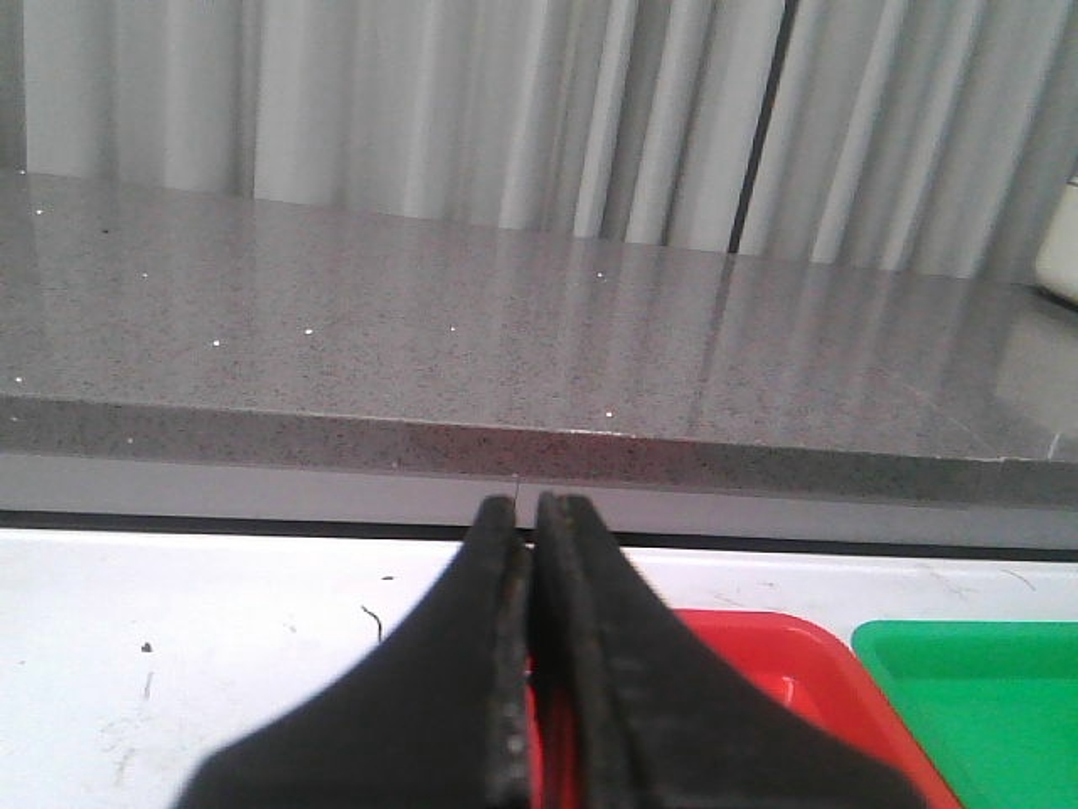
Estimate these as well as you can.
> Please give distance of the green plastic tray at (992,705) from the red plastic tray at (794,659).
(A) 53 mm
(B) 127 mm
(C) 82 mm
(B) 127 mm
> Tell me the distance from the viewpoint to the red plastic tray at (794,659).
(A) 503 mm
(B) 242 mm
(A) 503 mm
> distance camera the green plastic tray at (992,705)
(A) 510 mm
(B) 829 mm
(A) 510 mm
